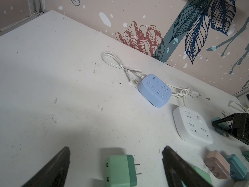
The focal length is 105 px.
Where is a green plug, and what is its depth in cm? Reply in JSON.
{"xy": [119, 171], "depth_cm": 16.2}
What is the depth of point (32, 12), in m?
0.423
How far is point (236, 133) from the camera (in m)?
0.300
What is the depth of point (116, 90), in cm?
30.2
